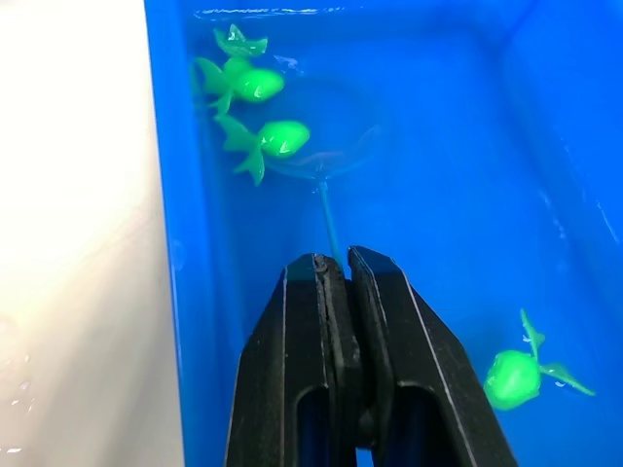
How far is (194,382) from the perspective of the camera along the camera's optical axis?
3.09 inches

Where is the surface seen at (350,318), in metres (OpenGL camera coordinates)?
(0.007, -0.016, -0.069)

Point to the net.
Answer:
[330, 219]

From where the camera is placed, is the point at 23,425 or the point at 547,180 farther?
the point at 547,180

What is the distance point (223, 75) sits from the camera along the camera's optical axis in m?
0.180

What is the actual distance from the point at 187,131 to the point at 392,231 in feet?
0.327

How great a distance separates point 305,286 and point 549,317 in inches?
5.80

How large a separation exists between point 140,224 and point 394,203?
4.66 inches

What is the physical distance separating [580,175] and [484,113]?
5.7 centimetres

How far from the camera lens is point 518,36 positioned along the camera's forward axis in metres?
0.206

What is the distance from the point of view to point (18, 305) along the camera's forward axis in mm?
158

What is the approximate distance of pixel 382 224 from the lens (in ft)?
0.557

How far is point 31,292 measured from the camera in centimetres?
16.1

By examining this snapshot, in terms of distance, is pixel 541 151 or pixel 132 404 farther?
pixel 541 151

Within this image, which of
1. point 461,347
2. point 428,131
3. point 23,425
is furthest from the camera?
point 428,131

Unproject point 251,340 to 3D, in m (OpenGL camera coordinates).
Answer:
(-0.010, -0.018, -0.063)

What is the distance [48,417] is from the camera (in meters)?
0.144

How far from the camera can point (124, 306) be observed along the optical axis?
0.164 metres
